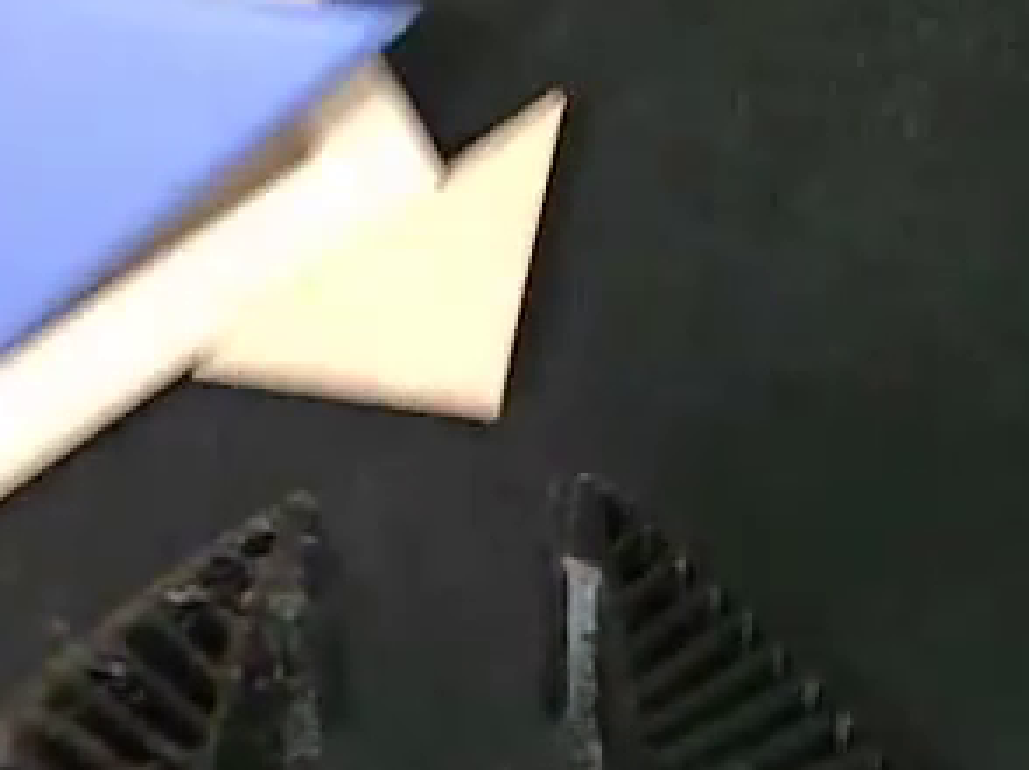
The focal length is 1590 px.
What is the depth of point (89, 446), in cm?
18.6
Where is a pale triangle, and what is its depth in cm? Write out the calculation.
Location: (414, 292)
Edges: (372, 224), (502, 406)
Span in pixels = √((502 − 372)² + (406 − 224)²) = 224 px
Actual span ≈ 2.7 cm
Depth = focal length × actual span ÷ span in pixels = 1590 × 2.7 ÷ 224 = 19.2 cm
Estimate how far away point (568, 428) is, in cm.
19.5
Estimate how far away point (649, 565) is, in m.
0.12
